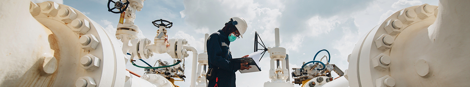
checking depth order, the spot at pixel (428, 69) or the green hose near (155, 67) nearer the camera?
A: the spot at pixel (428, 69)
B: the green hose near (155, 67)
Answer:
A
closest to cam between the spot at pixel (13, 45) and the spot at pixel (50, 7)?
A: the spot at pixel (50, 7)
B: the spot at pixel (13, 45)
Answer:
B
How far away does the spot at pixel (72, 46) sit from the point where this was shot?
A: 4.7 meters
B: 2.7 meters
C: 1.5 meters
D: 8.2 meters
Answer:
C
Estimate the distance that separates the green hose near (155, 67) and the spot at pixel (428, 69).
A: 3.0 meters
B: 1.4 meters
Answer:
A
